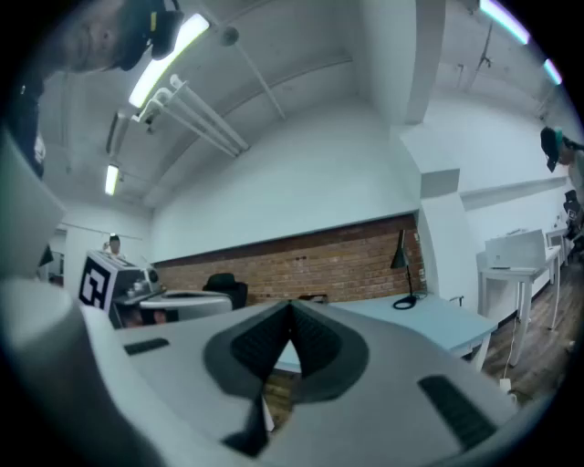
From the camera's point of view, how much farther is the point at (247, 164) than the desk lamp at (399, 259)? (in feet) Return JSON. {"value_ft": 2.8}
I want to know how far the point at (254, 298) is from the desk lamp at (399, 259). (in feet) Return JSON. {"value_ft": 4.6}
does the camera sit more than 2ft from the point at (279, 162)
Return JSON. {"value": true}
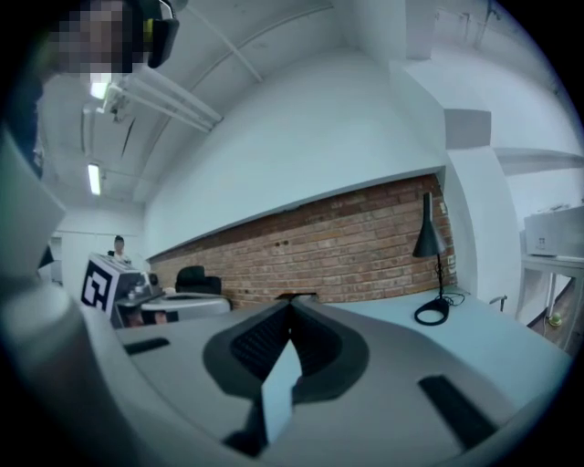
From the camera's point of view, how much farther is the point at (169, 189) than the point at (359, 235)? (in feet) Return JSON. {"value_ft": 3.2}
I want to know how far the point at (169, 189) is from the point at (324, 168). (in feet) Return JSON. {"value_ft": 8.0}
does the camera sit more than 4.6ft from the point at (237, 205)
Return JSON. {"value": false}
